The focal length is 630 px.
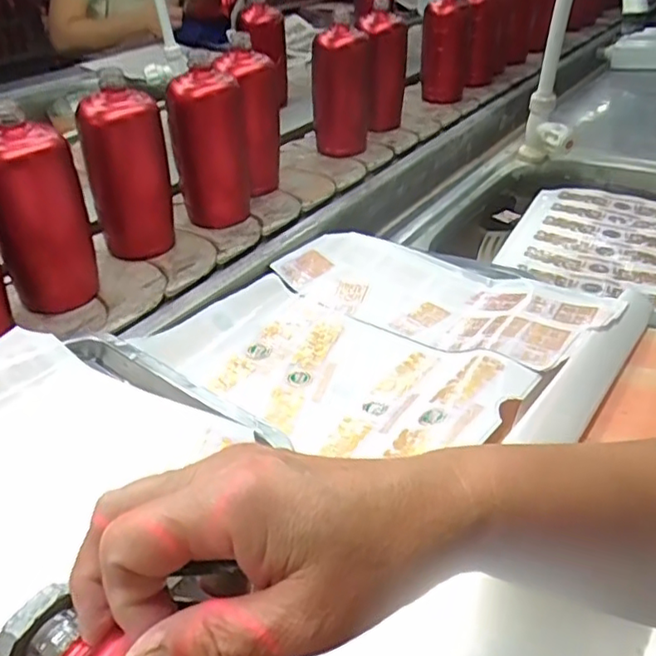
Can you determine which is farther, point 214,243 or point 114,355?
point 214,243

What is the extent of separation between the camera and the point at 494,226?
2.845ft

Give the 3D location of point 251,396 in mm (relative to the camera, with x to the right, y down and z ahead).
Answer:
(-65, 58, 533)

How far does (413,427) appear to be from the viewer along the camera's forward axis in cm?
46.0

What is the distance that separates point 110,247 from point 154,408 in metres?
0.320

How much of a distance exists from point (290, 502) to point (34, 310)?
511 millimetres

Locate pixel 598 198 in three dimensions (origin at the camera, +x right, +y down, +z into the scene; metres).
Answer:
(0.392, -0.187, 0.911)

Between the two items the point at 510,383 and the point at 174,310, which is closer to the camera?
the point at 510,383

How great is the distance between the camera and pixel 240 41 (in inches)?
30.90

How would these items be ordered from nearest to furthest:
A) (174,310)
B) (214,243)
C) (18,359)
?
(18,359) → (174,310) → (214,243)

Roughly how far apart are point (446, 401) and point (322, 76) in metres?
0.624

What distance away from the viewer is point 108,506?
215mm

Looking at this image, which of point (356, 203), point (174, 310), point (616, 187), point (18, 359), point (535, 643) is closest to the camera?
point (535, 643)

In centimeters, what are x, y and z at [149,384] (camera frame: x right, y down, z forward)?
(-13.1, 4.2, 46.0)

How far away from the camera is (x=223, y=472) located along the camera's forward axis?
19.8cm

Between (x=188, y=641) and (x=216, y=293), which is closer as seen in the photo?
(x=188, y=641)

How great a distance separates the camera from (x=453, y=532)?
201 millimetres

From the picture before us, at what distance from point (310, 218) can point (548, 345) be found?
34.4cm

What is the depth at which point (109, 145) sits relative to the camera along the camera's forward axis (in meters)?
0.640

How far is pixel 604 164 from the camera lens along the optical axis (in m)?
0.976

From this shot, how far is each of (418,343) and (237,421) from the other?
222 mm

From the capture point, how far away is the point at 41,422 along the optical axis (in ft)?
1.449

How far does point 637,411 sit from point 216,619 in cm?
40.3
